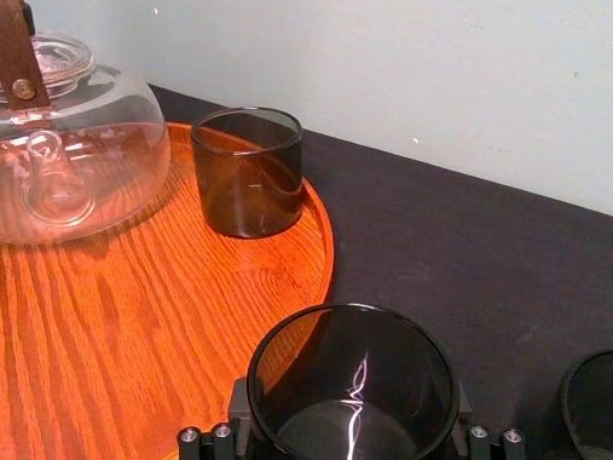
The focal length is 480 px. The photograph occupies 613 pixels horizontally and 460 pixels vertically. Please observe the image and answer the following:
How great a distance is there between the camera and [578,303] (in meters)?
0.250

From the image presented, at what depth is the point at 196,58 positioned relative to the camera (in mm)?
493

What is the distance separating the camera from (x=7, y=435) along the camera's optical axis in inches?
7.42

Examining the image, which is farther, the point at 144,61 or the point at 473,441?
the point at 144,61

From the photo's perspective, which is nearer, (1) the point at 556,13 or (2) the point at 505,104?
(1) the point at 556,13

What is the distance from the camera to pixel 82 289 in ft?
0.850

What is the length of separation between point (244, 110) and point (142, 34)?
282 mm

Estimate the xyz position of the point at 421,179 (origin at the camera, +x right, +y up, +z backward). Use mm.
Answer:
(88, 38, -362)

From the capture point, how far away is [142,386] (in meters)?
0.207

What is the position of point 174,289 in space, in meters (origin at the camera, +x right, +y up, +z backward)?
(-0.071, -0.032, -0.259)

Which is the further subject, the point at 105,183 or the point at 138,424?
the point at 105,183

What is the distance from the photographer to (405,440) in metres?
0.178

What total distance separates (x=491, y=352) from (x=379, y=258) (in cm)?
8.7

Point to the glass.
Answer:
(352,379)

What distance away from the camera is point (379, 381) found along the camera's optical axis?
0.604 feet

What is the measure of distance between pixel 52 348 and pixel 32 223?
0.078 m

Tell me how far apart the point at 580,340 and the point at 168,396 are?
19.8 centimetres

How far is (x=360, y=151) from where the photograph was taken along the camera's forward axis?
40.2 centimetres
